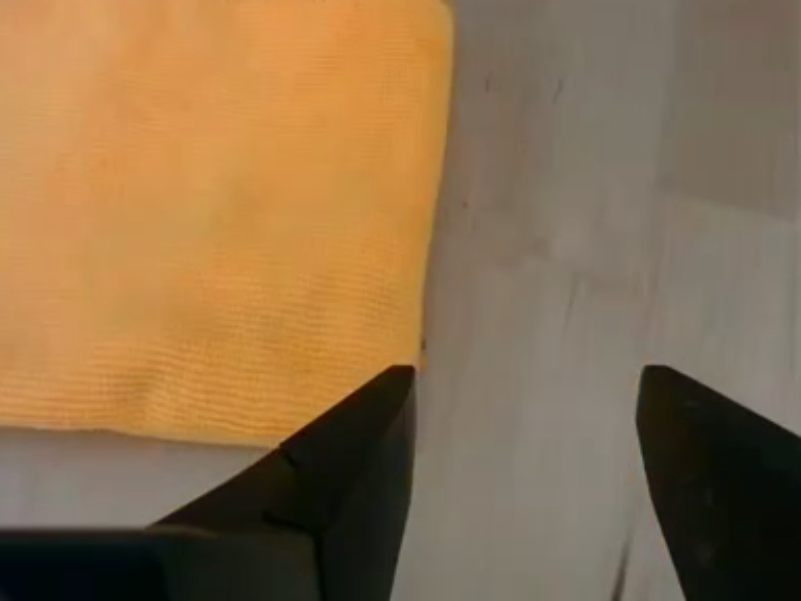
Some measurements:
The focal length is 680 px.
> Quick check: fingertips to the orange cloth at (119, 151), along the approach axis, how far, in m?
0.096 m
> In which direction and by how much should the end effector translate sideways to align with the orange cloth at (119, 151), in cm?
left by 10.9 cm
